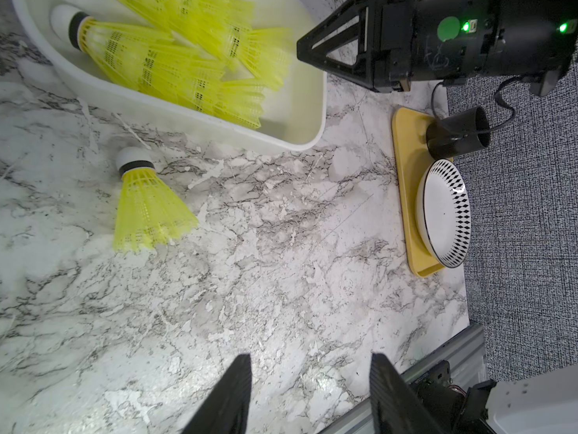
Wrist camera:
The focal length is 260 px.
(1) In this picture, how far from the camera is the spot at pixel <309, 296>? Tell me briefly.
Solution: In camera coordinates, the spot at pixel <309, 296> has a depth of 344 mm.
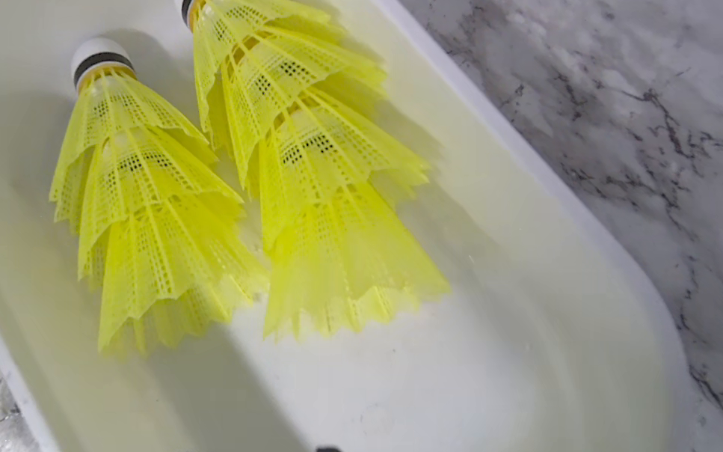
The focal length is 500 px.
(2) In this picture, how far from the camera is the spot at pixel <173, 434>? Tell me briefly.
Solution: In camera coordinates, the spot at pixel <173, 434> has a depth of 192 mm.
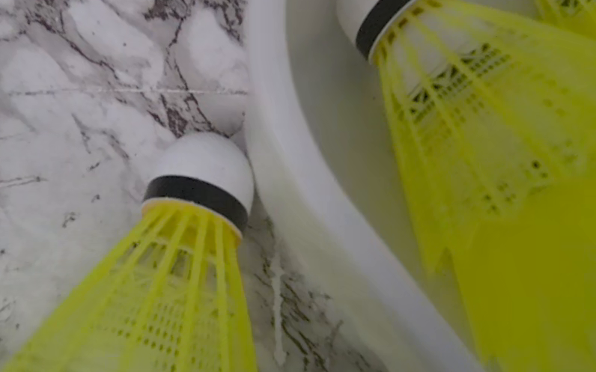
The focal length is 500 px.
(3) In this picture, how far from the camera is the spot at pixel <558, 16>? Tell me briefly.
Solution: In camera coordinates, the spot at pixel <558, 16> has a depth of 157 mm.
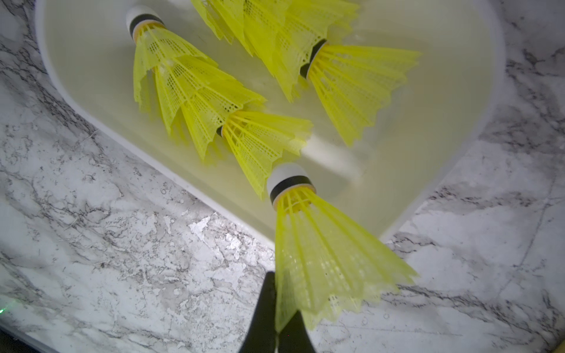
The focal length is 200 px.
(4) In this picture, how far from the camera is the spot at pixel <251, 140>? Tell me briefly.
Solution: In camera coordinates, the spot at pixel <251, 140> has a depth of 138 mm.
